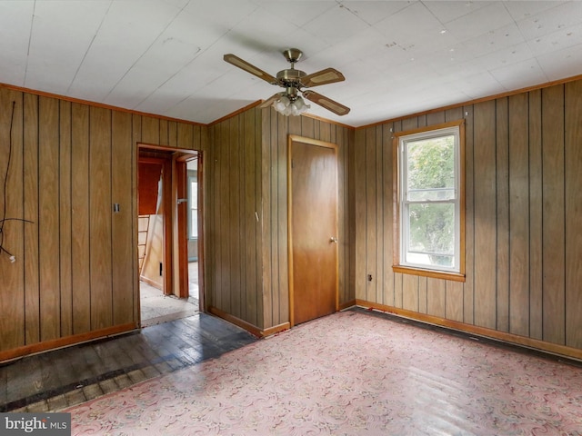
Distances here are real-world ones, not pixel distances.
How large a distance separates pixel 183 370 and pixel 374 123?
142 inches

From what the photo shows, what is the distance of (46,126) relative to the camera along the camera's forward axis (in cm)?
307

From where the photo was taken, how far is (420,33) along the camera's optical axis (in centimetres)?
208

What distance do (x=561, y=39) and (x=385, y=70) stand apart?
1160mm

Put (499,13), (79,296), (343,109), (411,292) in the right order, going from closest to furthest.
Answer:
(499,13), (343,109), (79,296), (411,292)

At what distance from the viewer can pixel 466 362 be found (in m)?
2.76

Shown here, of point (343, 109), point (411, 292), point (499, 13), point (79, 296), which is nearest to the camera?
point (499, 13)

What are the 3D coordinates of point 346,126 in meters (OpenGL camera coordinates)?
(0.76, 1.25, -4.31)

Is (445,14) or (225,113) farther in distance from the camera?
(225,113)

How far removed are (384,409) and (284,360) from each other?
0.99 meters

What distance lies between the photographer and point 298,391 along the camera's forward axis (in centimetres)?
235

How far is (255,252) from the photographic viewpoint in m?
3.43

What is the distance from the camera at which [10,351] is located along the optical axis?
113 inches

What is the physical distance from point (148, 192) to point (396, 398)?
15.5ft

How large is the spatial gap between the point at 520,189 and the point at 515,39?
4.94ft

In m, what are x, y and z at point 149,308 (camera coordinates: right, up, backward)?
(-1.98, -1.27, -4.43)

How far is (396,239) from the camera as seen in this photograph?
13.3ft

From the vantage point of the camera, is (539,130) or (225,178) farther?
(225,178)

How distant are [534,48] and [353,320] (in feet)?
10.2

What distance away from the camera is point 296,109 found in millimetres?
2346

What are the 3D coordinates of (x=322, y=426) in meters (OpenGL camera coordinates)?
(0.19, -1.29, -1.96)

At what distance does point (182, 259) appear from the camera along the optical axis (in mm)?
4871

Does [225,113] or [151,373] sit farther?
[225,113]
